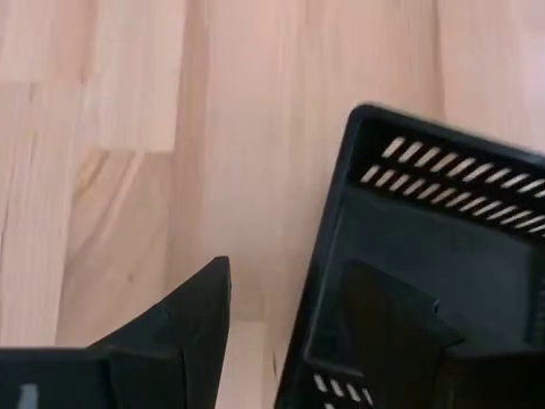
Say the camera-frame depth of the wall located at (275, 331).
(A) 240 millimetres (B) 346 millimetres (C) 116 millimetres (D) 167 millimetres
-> (D) 167 millimetres
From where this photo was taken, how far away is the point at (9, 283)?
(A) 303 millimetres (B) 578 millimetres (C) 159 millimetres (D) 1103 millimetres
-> (C) 159 millimetres
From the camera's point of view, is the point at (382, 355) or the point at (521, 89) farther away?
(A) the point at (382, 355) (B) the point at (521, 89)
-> (B) the point at (521, 89)
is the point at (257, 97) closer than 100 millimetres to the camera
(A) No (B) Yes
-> (A) No
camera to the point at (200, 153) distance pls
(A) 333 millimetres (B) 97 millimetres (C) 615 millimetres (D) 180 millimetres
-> (D) 180 millimetres
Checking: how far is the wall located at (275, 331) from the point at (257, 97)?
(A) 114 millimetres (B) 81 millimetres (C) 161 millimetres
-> (A) 114 millimetres
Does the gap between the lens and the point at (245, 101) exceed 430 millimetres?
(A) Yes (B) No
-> (B) No
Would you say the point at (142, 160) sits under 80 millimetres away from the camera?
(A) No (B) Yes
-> (A) No
